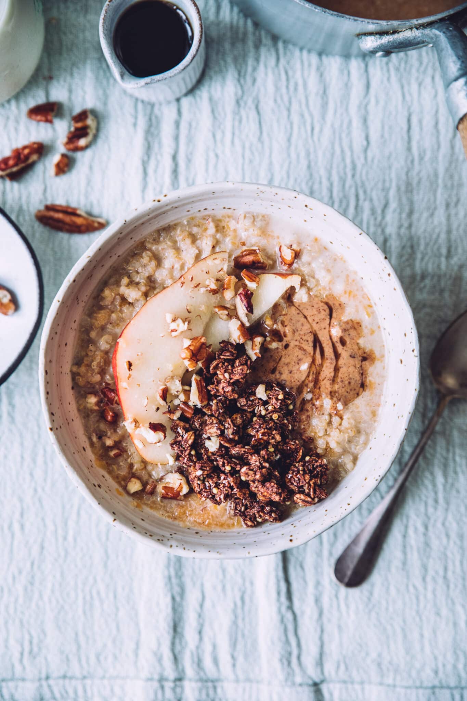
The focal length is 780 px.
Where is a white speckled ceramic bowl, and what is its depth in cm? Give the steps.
Location: (392, 392)
Edges: (50, 432), (409, 308)
Size in the image = sqrt((409 - 50)**2 + (432 - 308)**2) = 380 px
Actual size ~ 16.0 cm
Depth = focal length * actual size / size in the image = 780 * 16.0 / 380 = 32.8 cm
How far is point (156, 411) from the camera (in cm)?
32.4
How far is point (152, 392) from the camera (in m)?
0.32
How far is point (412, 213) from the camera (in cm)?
38.5
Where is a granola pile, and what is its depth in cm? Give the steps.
Location: (246, 443)
Edges: (204, 369), (282, 514)
Size in the image = sqrt((282 - 204)**2 + (514 - 369)**2) = 165 px
Actual size ~ 6.8 cm
Depth = focal length * actual size / size in the image = 780 * 6.8 / 165 = 32.1 cm
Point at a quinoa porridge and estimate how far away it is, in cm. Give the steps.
Location: (234, 374)
Edges: (147, 506), (312, 231)
Size in the image = sqrt((312 - 147)**2 + (506 - 231)**2) = 321 px
Actual size ~ 13.6 cm
Depth = focal length * actual size / size in the image = 780 * 13.6 / 321 = 33.0 cm
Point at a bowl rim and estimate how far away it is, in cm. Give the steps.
Location: (86, 259)
Edges: (190, 186), (237, 557)
Size in the image = sqrt((237 - 190)**2 + (557 - 186)**2) = 374 px
Actual size ~ 15.3 cm
Depth = focal length * actual size / size in the image = 780 * 15.3 / 374 = 31.9 cm
